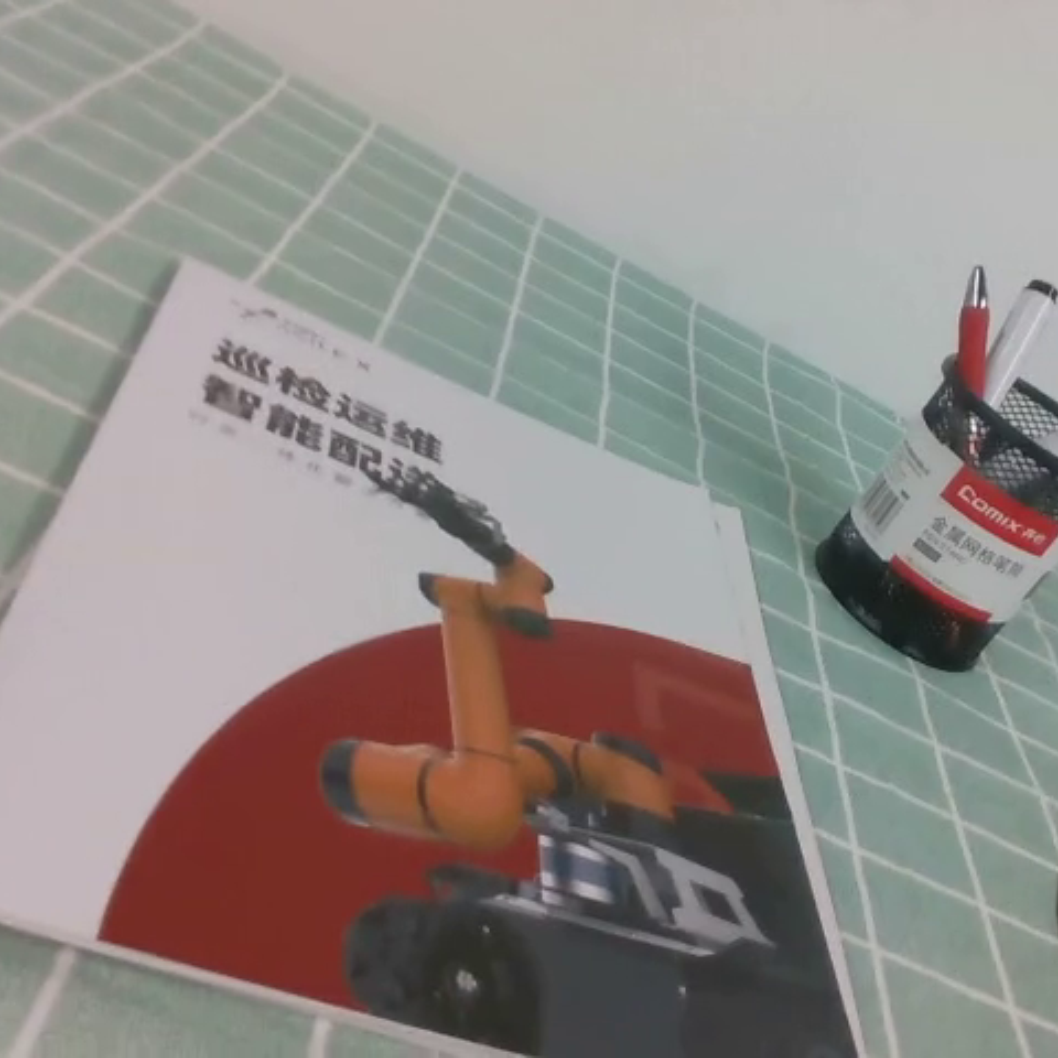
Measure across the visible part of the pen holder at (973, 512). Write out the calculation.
Physical size ≈ 7.5 cm
Edges: (894, 454), (1037, 581)
Apparent size = sqrt((1037 - 894)^2 + (581 - 454)^2) = 191 px
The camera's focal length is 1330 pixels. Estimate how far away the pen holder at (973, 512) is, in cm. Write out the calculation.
Depth = focal length * physical size / apparent size = 1330 * 7.5 / 191 = 52.2 cm
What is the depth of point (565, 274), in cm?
67.9
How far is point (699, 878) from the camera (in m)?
0.351
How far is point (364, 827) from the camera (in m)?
0.303
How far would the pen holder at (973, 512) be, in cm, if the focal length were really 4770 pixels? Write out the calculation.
Depth = focal length * physical size / apparent size = 4770 * 7.5 / 191 = 187.3 cm
